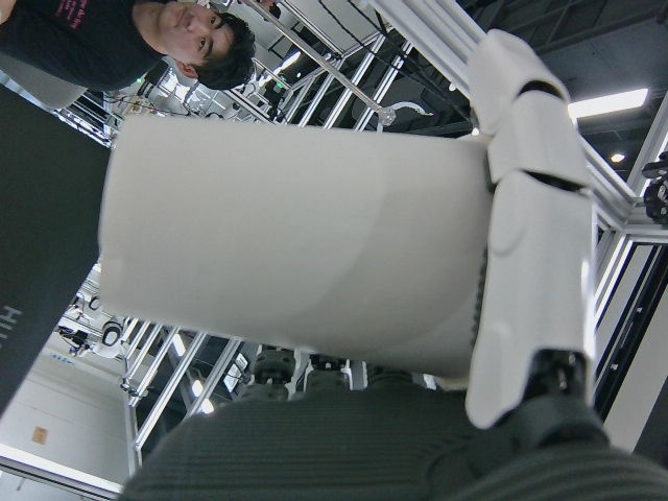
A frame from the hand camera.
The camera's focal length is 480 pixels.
Q1. Find the depth of the point at x=485, y=309.
A1. Roughly 0.081 m from the viewpoint.

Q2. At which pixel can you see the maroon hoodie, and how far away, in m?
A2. I don't see a maroon hoodie.

Q3. How far away from the viewer does the point at x=426, y=414 sit?
A3. That's 0.092 m.

Q4. Let me know the depth of the person.
A4. Somewhere near 1.245 m.

